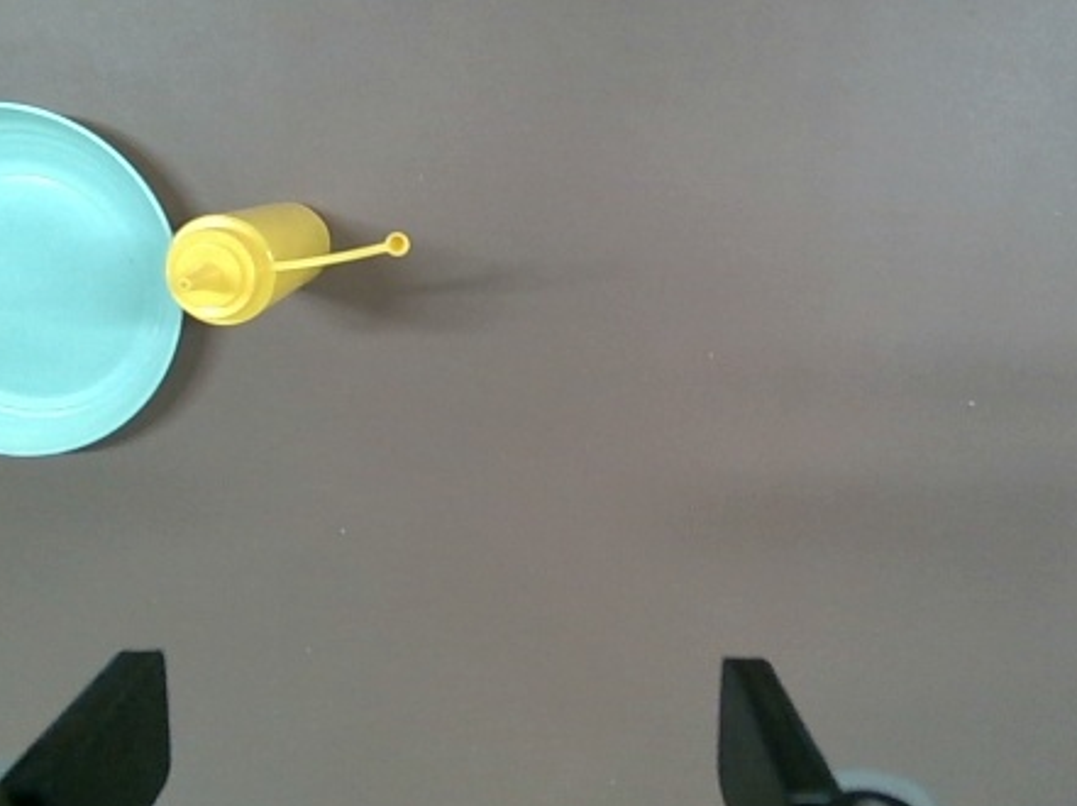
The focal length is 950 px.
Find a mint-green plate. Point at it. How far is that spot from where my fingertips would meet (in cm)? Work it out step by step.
Where the fingertips would meet: at (451, 677), depth ~ 16.4 cm
Mint-green plate: at (6, 306), depth ~ 54.5 cm
Forward = object depth - fingertip depth = 54.5 - 16.4 = 38.1 cm
Right of the fingertips ~ -28.4 cm
Down from the fingertips ~ -7.6 cm
Distance = sqrt(forward**2 + right**2 + down**2) = sqrt(38.1**2 + (-28.4)**2 + (-7.6)**2) = 48.1 cm
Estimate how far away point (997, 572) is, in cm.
57.3
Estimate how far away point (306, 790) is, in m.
0.609
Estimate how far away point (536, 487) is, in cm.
56.7
